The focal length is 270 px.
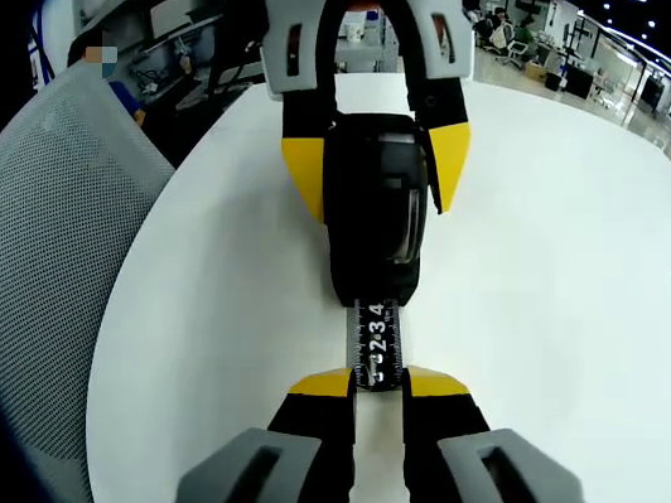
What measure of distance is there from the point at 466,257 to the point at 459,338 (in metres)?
0.057

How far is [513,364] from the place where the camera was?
11.7 centimetres

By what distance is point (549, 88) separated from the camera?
2.392 m

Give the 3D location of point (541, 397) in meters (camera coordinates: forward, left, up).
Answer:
(0.101, -0.113, -0.086)

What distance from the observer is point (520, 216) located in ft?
0.590

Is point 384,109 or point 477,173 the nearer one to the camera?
point 477,173

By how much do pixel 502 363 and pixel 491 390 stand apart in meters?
0.017

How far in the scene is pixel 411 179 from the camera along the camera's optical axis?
0.104 metres

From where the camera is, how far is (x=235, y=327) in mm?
150

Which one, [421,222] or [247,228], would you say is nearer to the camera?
[421,222]

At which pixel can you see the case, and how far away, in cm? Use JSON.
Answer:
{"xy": [379, 206], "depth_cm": 10.9}

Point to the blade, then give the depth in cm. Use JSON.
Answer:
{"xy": [379, 343], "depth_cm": 12.4}

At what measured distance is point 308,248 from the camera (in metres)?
0.179

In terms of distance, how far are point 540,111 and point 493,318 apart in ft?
1.385

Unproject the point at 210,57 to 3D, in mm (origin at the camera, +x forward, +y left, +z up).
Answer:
(880, 606, 860)

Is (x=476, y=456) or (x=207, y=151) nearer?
(x=476, y=456)

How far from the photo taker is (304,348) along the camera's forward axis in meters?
0.140

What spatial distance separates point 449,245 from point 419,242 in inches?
2.58

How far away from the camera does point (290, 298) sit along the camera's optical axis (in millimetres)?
159
